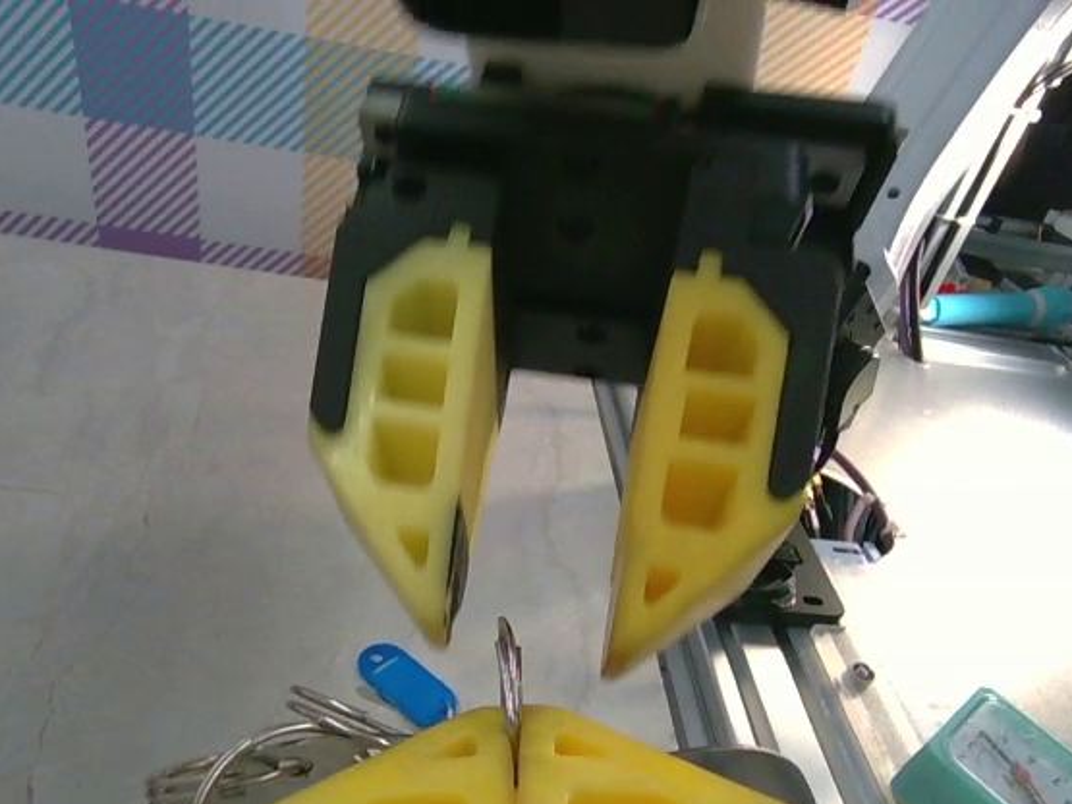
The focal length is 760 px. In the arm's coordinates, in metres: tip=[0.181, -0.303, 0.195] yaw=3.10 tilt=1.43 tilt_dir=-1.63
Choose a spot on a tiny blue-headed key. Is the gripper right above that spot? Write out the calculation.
Tiny blue-headed key: at (391, 671)
Spot straight below the gripper: below the picture
Error right in the picture ≈ -0.024 m
Error up in the picture ≈ 0.154 m
Picture right, in the arm's axes = (cos(yaw), sin(yaw)) = (cos(3.10), sin(3.10)) = (-0.999, 0.042)
Picture up, in the arm's axes = (-sin(yaw), cos(yaw)) = (-0.042, -0.999)
Move = error right × picture right + error up × picture up = -0.024 × (-0.999, 0.042) + 0.154 × (-0.042, -0.999) = (0.018, -0.155) m
New position = tip + move = (0.181, -0.303) + (0.018, -0.155) = (0.199, -0.458) m
Distance to move = √(0.018² + (-0.155)²) = 0.156 m
Lined up (within 0.02 m)? 0.156 ≥ 0.02, so no
